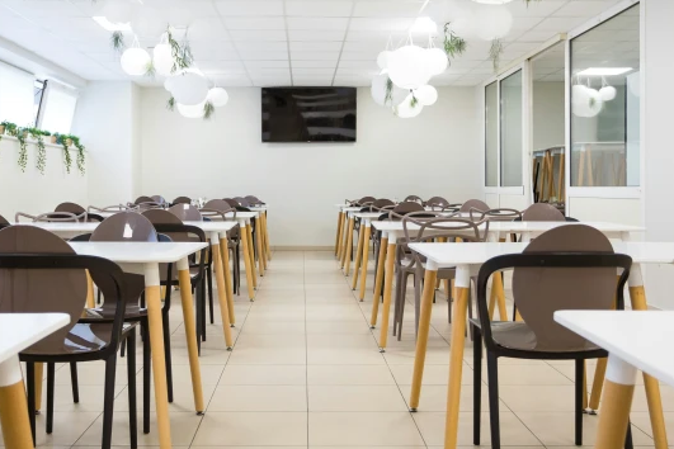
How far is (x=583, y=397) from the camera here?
2.77 m

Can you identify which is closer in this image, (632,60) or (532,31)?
(632,60)

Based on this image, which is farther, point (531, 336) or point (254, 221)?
point (254, 221)

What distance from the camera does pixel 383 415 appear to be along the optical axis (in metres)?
2.89

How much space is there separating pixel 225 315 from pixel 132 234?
3.59ft

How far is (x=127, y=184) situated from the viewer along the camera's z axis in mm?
10461

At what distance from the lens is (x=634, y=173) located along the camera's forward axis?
20.5ft

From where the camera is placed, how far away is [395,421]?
282 centimetres

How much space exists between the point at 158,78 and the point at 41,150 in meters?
2.26

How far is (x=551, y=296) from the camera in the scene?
6.98 feet

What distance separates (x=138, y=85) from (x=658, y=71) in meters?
8.01

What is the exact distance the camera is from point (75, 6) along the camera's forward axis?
6220mm

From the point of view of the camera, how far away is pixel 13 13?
21.3 feet

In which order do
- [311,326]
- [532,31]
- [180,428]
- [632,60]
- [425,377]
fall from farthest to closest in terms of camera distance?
1. [532,31]
2. [632,60]
3. [311,326]
4. [425,377]
5. [180,428]

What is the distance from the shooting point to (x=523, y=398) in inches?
125

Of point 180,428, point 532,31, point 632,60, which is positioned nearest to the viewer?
point 180,428

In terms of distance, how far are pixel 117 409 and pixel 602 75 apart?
231 inches

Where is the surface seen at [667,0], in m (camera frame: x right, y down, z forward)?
(2.70, -1.84, 5.60)

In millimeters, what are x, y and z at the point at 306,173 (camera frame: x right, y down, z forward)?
(-528, -881, 11345)

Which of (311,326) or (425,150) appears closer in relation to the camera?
(311,326)

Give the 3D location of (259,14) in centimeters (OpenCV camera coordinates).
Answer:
(-78, -211, 660)

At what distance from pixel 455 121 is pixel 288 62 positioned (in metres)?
3.57

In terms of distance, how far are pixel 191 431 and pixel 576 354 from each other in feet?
4.90
